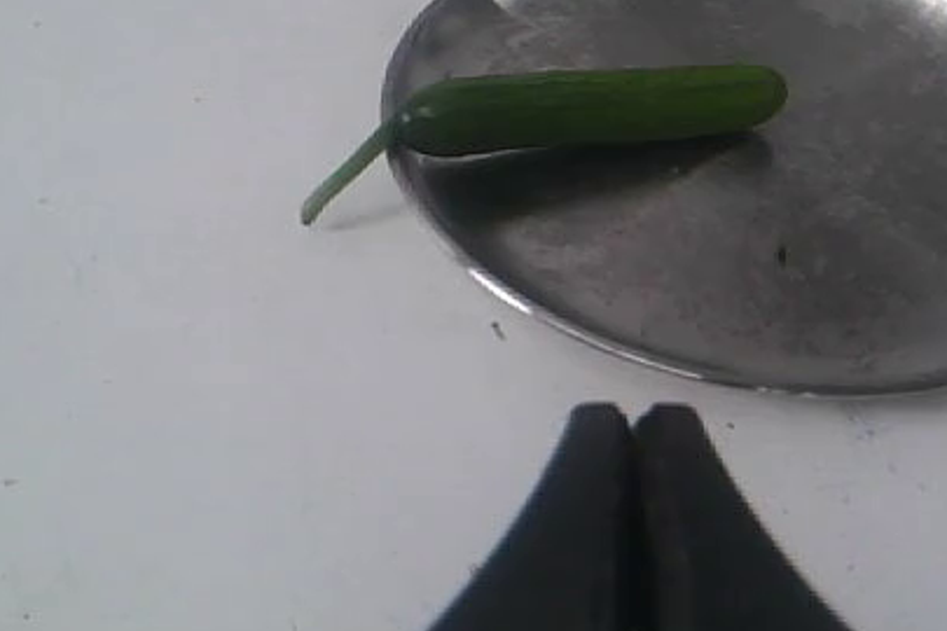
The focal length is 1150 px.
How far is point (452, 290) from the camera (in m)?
0.320
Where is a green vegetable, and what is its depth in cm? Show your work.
Location: (676, 103)
Edge pixels: (350, 157), (770, 67)
Apparent size = √((770 − 350)² + (157 − 67)²) = 430 px
Actual size ≈ 13.7 cm
Depth = focal length × actual size / apparent size = 1150 × 13.7 / 430 = 36.6 cm
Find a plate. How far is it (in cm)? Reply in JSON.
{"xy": [936, 216], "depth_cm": 35.4}
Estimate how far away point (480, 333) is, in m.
0.307
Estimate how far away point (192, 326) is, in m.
0.302
